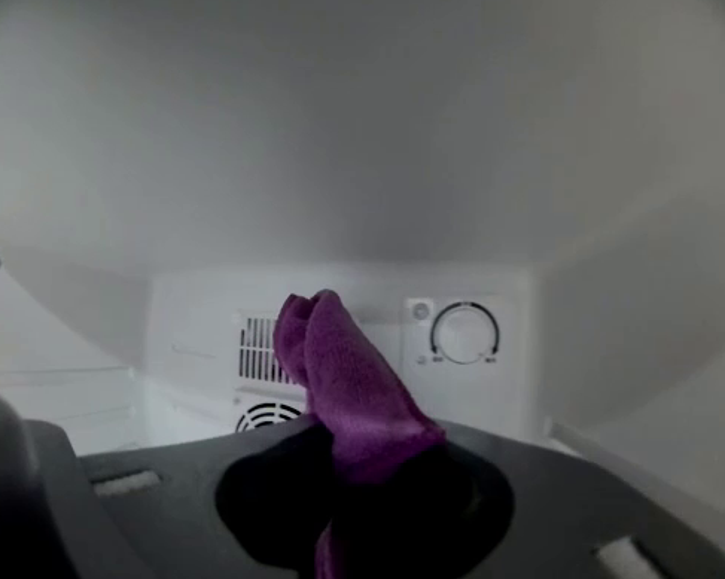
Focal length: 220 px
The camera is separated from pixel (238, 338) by 151 mm.
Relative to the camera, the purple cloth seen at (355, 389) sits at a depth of 81 mm.
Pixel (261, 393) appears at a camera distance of 140 mm.
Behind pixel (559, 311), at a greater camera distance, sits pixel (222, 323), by 56 mm.
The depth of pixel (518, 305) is 119 mm.
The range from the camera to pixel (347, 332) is 96 mm.
